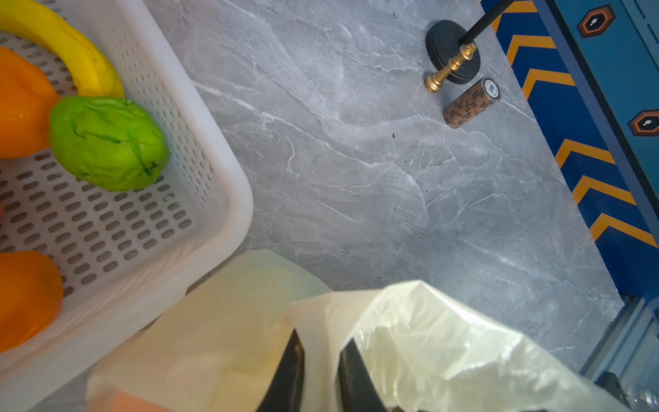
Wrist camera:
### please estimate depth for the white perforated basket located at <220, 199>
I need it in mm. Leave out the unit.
163

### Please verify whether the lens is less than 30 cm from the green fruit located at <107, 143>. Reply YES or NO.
YES

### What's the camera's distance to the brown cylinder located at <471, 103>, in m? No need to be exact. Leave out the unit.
0.35

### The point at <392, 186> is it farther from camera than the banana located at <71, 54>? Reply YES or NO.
YES

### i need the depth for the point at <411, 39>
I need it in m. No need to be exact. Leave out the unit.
0.40

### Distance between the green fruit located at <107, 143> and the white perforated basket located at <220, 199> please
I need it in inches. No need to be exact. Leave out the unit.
3

